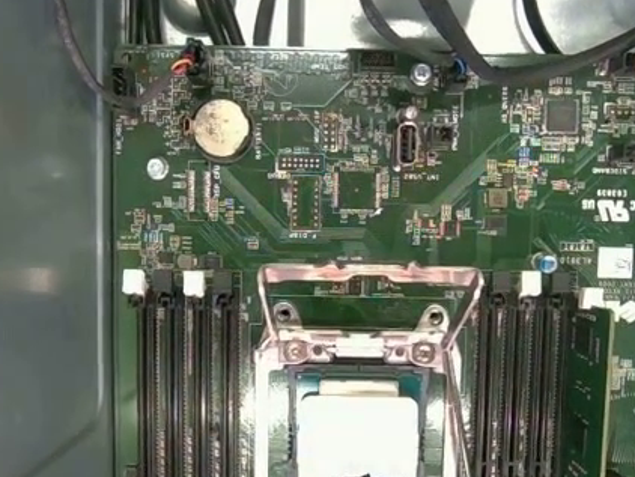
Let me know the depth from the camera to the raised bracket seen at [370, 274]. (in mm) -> 221 millimeters
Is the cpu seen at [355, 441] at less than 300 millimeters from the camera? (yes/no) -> yes
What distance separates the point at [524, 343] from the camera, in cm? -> 21.8 centimeters
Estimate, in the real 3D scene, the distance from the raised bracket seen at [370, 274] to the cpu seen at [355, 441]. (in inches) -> 2.4 inches
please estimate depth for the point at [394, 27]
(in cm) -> 23.5 centimeters
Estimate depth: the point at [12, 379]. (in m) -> 0.160 meters
